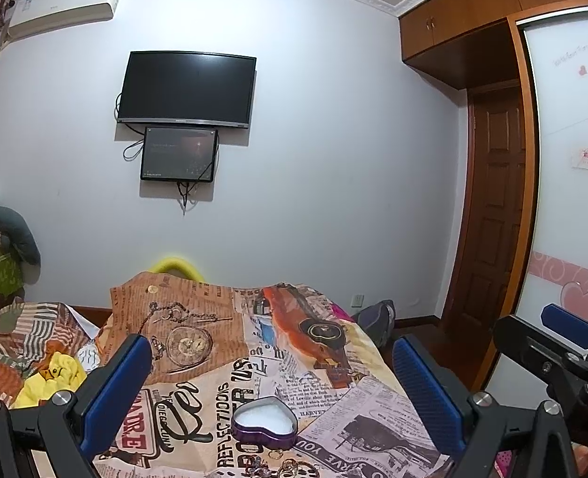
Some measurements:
How far from the camera would you say the TV at [186, 88] is? -> About 1.31 m.
Is the spot at [156, 27] nearer to the camera than the purple heart-shaped tin at [264, 425], or the other way round? -> The purple heart-shaped tin at [264, 425].
what depth is the newspaper-print cloth at [364, 421] at -> About 0.41 m.
Find out if the spot at [484, 208] is farther than 0.84 m from the camera -> Yes.
Let me know the depth of the wooden door at [490, 215]. -> About 1.74 m.
